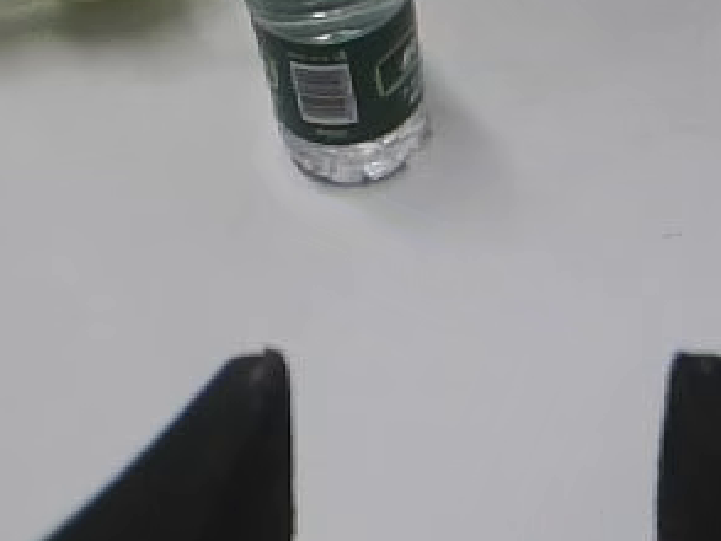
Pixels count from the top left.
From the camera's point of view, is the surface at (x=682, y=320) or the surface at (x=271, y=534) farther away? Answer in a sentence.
Between the surface at (x=271, y=534) and the surface at (x=682, y=320), the one lying at greater depth is the surface at (x=682, y=320).
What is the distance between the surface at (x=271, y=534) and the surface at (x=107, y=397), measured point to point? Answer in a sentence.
The 3D distance between the surface at (x=271, y=534) and the surface at (x=107, y=397) comes to 32.3 cm.
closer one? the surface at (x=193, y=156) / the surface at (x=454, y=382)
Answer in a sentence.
Of the surface at (x=454, y=382) and the surface at (x=193, y=156), the one nearer the lens is the surface at (x=454, y=382).
